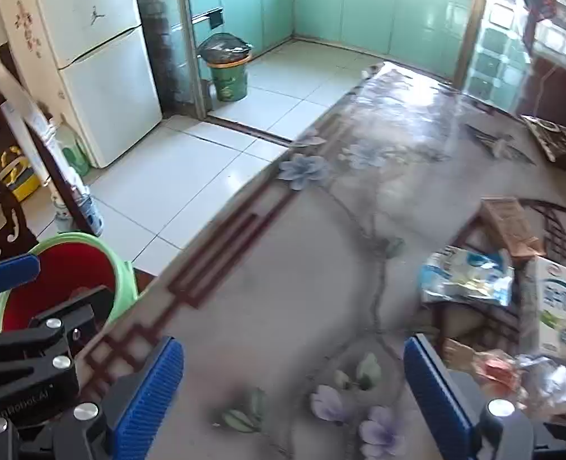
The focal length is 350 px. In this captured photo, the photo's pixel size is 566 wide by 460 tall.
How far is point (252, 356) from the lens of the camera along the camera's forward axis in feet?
0.910

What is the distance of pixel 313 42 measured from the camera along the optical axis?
258.9cm

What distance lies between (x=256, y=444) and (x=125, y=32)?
68.83 inches

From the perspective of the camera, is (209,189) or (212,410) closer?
(212,410)

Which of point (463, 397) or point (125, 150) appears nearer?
point (463, 397)

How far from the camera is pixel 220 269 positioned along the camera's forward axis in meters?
0.334

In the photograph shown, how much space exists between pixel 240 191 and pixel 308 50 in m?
2.495

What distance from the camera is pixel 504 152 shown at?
45.7cm

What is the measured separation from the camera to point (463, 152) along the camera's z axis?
0.451 metres

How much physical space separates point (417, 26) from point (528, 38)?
1.675 m

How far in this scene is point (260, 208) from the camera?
0.382 meters

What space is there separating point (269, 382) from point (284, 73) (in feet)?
7.470

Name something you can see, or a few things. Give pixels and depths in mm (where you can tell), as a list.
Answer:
- table (296, 262): 336 mm
- fridge (84, 27): 1126 mm
- blue-white wrapper (464, 275): 305 mm
- crumpled clear wrapper (548, 385)
- milk carton (551, 306): 249 mm
- brown packet (507, 226): 333 mm

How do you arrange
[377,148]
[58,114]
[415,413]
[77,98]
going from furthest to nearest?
[58,114] → [77,98] → [377,148] → [415,413]

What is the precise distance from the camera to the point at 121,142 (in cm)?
163.9

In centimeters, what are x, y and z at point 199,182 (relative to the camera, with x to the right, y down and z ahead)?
(-37.7, -21.3, 151.1)

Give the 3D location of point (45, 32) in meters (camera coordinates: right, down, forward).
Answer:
(-0.998, -0.839, 1.006)

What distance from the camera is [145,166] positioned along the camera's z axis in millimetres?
1612
